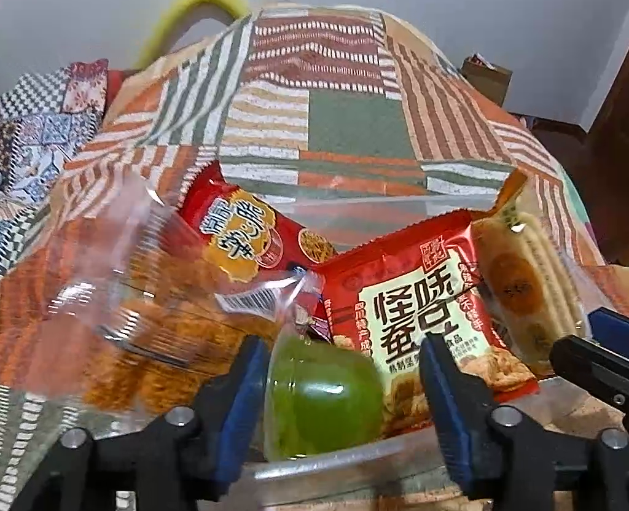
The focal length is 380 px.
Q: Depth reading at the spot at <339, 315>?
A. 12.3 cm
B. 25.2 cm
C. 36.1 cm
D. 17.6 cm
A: D. 17.6 cm
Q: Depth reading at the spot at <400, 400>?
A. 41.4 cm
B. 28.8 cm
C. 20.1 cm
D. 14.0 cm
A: D. 14.0 cm
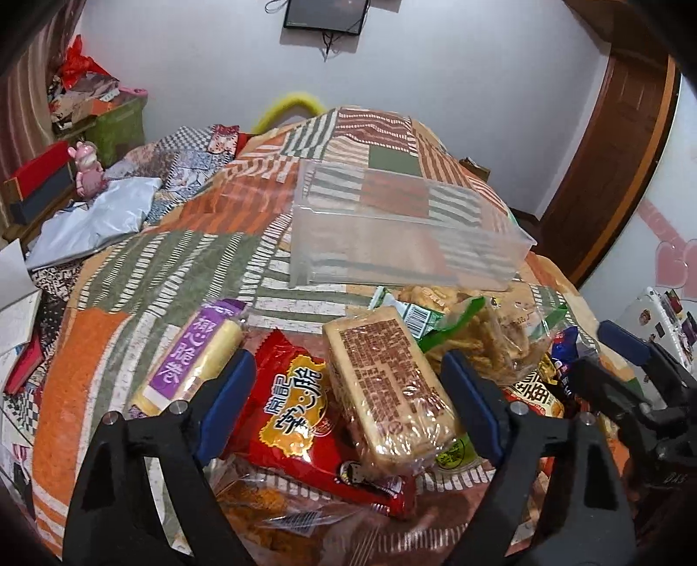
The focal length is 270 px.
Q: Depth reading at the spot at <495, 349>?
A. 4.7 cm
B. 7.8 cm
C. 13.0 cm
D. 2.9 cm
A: C. 13.0 cm
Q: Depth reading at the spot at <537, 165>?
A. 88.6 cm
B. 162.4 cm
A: B. 162.4 cm
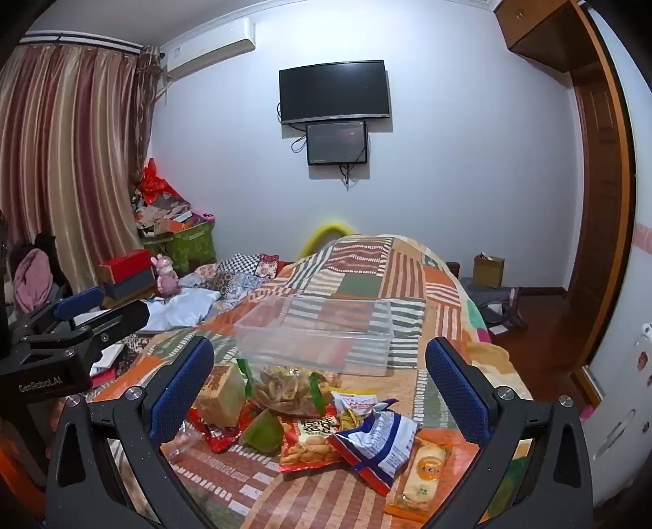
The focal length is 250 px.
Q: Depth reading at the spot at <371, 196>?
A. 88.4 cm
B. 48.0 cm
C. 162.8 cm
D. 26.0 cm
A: C. 162.8 cm
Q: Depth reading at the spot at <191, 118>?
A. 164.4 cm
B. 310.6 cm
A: A. 164.4 cm
